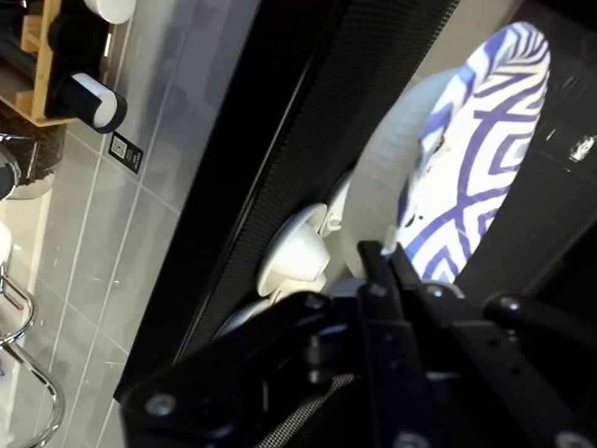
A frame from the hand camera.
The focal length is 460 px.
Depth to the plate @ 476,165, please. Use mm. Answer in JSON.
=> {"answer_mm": 244}
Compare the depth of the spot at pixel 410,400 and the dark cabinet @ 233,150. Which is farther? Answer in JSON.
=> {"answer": "dark cabinet @ 233,150"}
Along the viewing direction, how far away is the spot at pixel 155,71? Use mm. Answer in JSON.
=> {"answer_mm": 757}
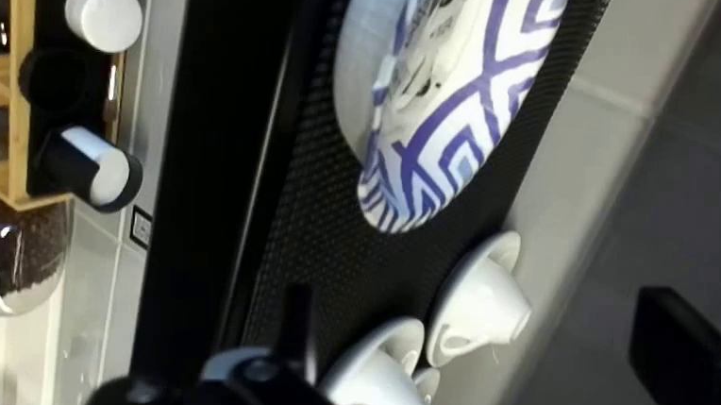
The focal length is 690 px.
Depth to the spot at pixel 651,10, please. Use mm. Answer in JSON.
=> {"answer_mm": 476}
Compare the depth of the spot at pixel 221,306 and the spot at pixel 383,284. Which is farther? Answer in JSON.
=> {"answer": "spot at pixel 383,284"}
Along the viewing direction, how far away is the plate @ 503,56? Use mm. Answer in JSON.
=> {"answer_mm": 311}
